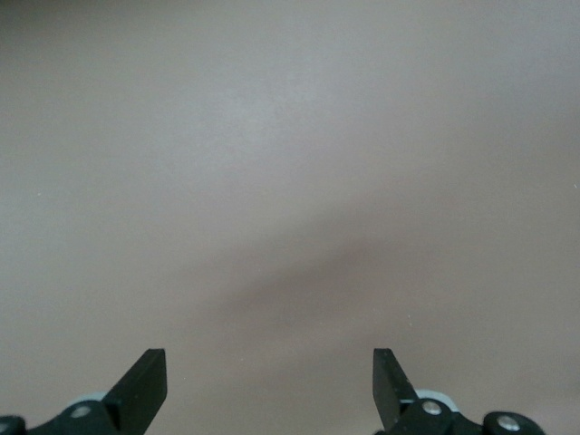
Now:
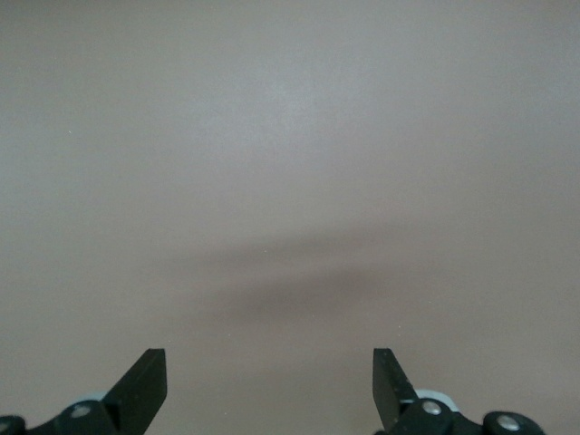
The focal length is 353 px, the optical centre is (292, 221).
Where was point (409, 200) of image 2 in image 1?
[390, 191]
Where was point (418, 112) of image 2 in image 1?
[380, 101]
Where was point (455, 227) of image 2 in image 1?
[441, 207]
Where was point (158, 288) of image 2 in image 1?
[158, 328]
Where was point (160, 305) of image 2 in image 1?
[165, 344]
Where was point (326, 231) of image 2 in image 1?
[314, 238]
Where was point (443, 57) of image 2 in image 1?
[394, 41]
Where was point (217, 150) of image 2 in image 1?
[188, 180]
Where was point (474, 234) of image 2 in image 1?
[462, 210]
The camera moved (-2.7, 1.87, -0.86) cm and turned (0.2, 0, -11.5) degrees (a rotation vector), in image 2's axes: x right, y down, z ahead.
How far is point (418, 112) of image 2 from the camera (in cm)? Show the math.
In image 1: (380, 101)
Lens distortion: small
Corrected for the turn = (380, 101) rotated by (-0.2, 0, 11.5) degrees = (402, 122)
Disparity in x = 402 - 418 = -16 px
Pixels from centre = 402 - 292 = 110 px
Depth = (focal length · move right - pixels from centre · move ahead) / disparity = (353 · (-2.7) - 110 · (-0.86)) / (-16) = (-953.1 - (-94.6)) / (-16) = -858.5 / (-16) = 53.7 cm
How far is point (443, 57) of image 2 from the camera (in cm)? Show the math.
In image 1: (394, 41)
Lens distortion: small
Corrected for the turn = (394, 41) rotated by (-0.2, 0, 11.5) degrees = (427, 66)
Disparity in x = 427 - 443 = -16 px
Pixels from centre = 427 - 292 = 135 px
Depth = (focal length · move right - pixels from centre · move ahead) / disparity = (353 · (-2.7) - 135 · (-0.86)) / (-16) = (-953.1 - (-116.1)) / (-16) = -837 / (-16) = 52.3 cm
